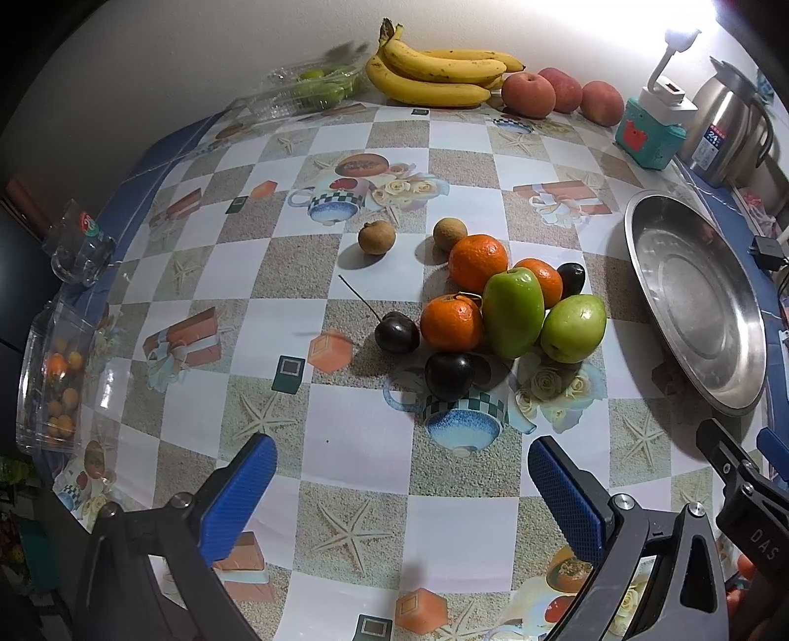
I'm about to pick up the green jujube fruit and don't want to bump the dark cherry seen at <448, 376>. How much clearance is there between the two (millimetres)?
14 millimetres.
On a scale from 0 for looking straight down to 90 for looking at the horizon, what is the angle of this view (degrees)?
25 deg.
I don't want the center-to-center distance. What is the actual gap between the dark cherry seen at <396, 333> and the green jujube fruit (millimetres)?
38 millimetres.
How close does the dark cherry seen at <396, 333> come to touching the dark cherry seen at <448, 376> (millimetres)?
12 millimetres.
